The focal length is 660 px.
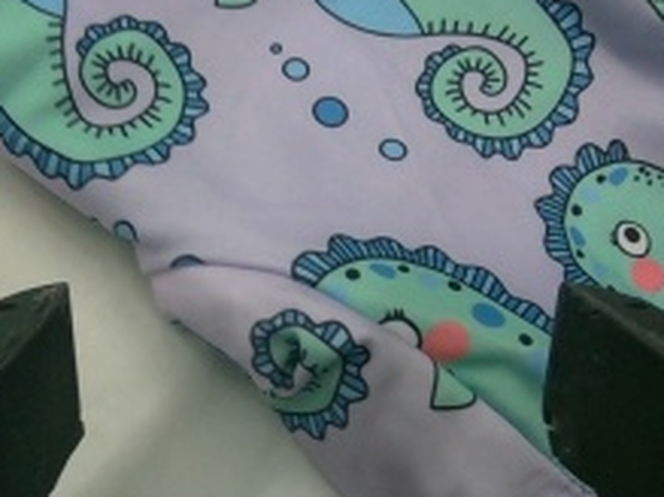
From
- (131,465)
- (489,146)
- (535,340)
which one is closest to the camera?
(131,465)

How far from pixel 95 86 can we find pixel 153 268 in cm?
4.5

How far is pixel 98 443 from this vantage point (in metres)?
0.130

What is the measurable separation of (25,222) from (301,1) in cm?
9.1

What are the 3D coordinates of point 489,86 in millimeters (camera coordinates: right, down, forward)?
(41, -43, 183)

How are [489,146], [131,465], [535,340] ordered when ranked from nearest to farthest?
[131,465] → [535,340] → [489,146]

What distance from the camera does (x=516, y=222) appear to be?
174 mm

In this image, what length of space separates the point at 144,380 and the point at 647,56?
15.5cm

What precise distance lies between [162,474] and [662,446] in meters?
0.093

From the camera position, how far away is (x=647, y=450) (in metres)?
0.081

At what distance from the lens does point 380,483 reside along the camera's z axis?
13.9 cm

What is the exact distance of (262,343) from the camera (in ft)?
0.449

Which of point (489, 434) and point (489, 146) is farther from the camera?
point (489, 146)

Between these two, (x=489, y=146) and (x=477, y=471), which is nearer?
(x=477, y=471)

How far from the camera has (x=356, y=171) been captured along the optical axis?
0.166 m

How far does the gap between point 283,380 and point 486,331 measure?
49mm

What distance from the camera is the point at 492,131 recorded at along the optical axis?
0.181 metres

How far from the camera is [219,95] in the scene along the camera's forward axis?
161 mm

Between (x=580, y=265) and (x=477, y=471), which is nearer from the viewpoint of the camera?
(x=477, y=471)

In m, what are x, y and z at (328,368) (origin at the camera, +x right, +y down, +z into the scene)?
(-0.001, 0.025, 0.138)

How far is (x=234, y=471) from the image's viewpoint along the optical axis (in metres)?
0.137

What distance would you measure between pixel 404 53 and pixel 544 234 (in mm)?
60

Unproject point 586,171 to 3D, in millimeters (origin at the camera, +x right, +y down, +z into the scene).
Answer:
(67, -20, 183)
